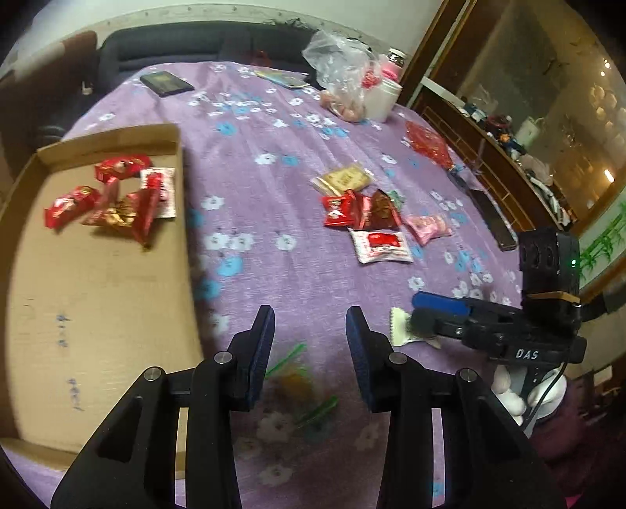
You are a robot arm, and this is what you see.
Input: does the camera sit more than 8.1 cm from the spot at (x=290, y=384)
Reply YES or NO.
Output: YES
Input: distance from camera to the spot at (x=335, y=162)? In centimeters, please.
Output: About 31.4 cm from the camera.
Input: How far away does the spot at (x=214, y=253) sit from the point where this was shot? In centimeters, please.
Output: Close to 18.8 cm.
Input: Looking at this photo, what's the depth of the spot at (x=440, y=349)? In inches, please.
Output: About 7.9 in from the camera.
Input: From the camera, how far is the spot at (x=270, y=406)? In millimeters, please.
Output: Its depth is about 136 mm.
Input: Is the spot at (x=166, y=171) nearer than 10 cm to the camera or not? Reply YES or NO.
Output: NO
